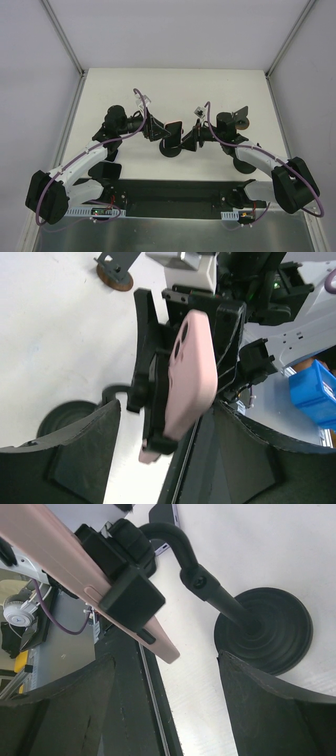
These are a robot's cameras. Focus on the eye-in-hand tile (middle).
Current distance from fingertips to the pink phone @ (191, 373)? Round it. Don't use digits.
four centimetres

